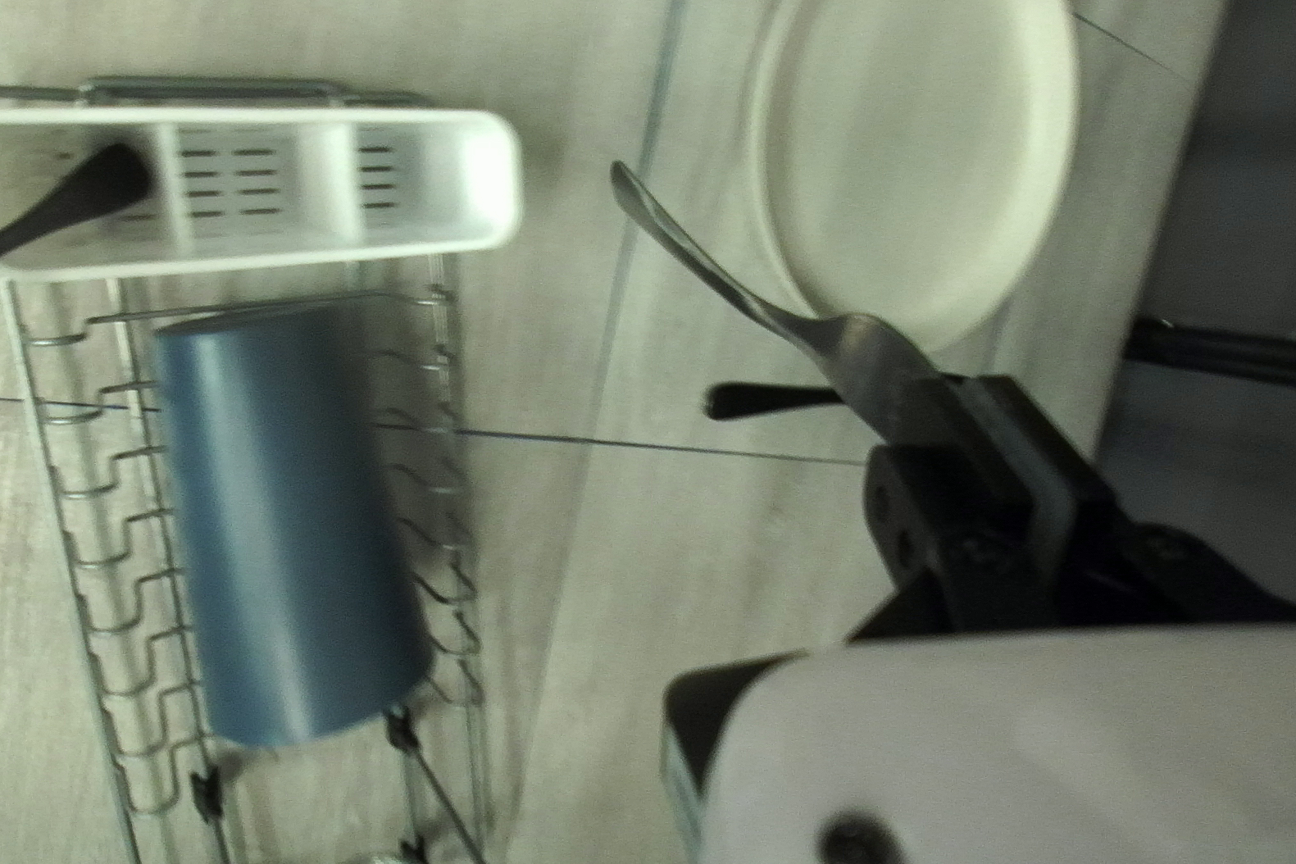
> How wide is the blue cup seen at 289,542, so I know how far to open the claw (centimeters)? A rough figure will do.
7 cm.
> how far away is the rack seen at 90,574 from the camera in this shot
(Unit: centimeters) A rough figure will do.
36 cm.
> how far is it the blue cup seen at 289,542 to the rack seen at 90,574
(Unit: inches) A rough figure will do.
5 in.
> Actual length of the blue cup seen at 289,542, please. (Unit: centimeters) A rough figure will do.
15 cm.
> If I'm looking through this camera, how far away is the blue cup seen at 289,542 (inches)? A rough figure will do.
12 in.
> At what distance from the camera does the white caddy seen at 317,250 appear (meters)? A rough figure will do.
0.28 m.
